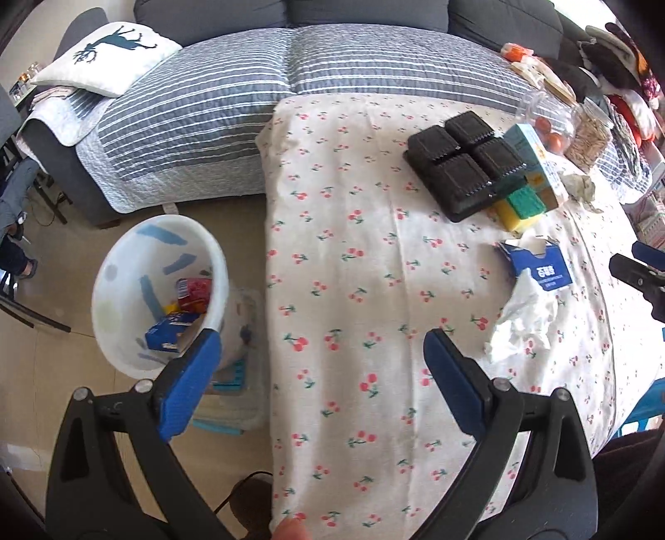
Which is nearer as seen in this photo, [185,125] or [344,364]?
[344,364]

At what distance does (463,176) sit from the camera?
0.686ft

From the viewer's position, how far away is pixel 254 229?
1.927 ft

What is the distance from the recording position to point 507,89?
1.104 feet

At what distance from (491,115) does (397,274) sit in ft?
1.286

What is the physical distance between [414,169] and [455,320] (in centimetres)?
17.3

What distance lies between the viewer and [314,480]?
0.136 m

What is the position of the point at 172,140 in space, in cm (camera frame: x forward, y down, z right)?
(41.0, -24.5, -30.1)

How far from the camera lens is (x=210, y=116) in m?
0.383

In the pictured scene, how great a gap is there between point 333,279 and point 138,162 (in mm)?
537

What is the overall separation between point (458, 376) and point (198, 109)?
514 millimetres

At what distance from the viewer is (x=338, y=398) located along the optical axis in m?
0.167

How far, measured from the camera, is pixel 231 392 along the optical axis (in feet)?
1.120

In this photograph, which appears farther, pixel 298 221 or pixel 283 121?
pixel 283 121

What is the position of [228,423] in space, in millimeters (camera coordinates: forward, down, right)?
(313, 245, -142)

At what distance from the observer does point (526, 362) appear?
16.0 centimetres

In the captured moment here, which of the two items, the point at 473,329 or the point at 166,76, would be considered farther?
the point at 166,76

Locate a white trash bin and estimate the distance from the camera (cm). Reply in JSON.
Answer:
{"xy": [124, 266], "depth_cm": 26.2}
